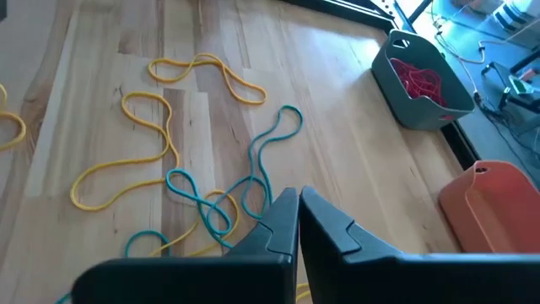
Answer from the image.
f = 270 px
Vertical direction in the photo, the orange basket at (x=490, y=198) to the teal basket at (x=418, y=113): up.
For the orange basket at (x=490, y=198) to be centred across the width of the image, it must move to the left.
To be horizontally centred in the photo, the teal basket at (x=418, y=113) would need to move left.
